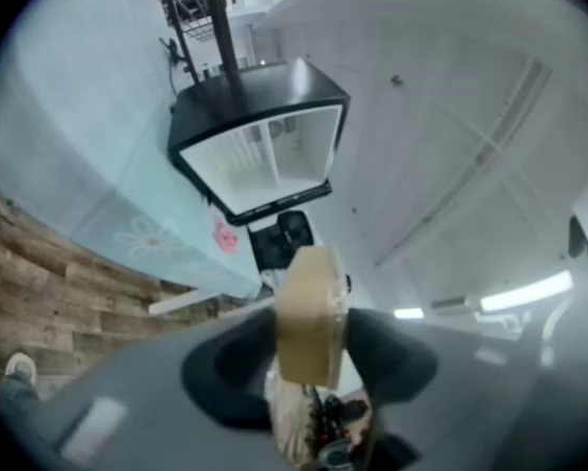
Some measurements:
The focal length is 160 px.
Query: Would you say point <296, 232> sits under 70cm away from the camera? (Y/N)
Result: N
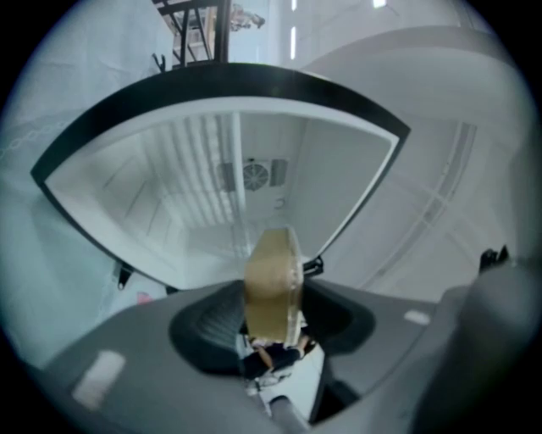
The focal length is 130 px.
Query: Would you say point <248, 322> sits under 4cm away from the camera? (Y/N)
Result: N
